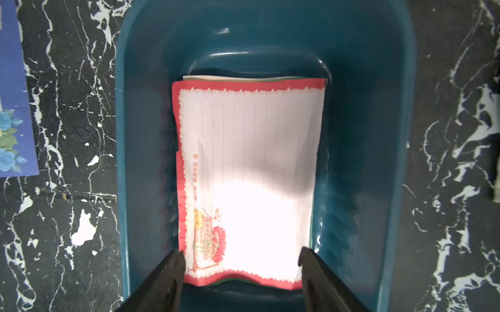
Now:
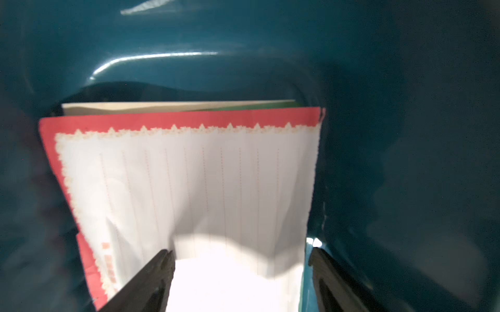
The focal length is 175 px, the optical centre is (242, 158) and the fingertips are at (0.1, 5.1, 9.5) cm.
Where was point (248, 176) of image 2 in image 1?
[281, 119]
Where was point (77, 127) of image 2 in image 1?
[192, 86]
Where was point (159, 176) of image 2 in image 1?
[231, 118]
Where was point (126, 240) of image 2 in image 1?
[205, 156]
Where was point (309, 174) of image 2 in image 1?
[318, 118]
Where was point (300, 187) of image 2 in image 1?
[312, 127]
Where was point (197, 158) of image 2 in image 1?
[253, 108]
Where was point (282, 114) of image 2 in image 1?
[303, 82]
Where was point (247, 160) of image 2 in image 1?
[283, 110]
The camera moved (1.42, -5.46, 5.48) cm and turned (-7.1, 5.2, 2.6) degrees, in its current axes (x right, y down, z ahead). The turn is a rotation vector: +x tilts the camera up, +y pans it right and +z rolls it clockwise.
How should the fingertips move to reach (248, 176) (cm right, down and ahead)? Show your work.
Match in image 1: (281, 119)
Lens distortion: small
With the camera's turn undone = (281, 119) rotated by (7.1, -5.2, -2.6) degrees = (263, 95)
Shift in y = 95 - 176 = -81 px
Pixels from centre = 95 - 158 = -63 px
Depth = (focal length × move down - pixels from centre × move ahead) / shift = (175 × (-5.46) - (-63) × 5.48) / (-81) = (-955.5 - (-345.24)) / (-81) = -610.26 / (-81) = 7.5 cm
Right of the camera = (x - centre x) × depth / focal length = (248 - 242) × 7.5 / 175 = 0.3 cm
Down from the camera = (y - centre y) × depth / focal length = (176 - 158) × 7.5 / 175 = 0.8 cm
Offset = (right, down, depth) - fingertips = (0.3, 0.8, 7.5) - (0.1, 5.1, 9.5) = (0.2, -4.3, -2.0) cm
Between the fingers? no
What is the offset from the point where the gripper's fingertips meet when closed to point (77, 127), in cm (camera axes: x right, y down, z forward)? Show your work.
Match in image 1: (192, 86)
Lens distortion: small
With the camera's turn undone = (192, 86) rotated by (7.1, -5.2, -2.6) degrees = (166, 59)
Shift in x = 166 - 77 = 89 px
Pixels from centre = 166 - 242 = -76 px
Depth = (focal length × move right - pixels from centre × move ahead) / shift = (175 × 1.42 - (-76) × 5.48) / 89 = (248.5 - (-416.48)) / 89 = 664.98 / 89 = 7.5 cm
Right of the camera = (x - centre x) × depth / focal length = (77 - 242) × 7.5 / 175 = -7.1 cm
Down from the camera = (y - centre y) × depth / focal length = (127 - 158) × 7.5 / 175 = -1.3 cm
Offset = (right, down, depth) - fingertips = (-7.1, -1.3, 7.5) - (0.1, 5.1, 9.5) = (-7.2, -6.4, -2.0) cm
Between the fingers? no
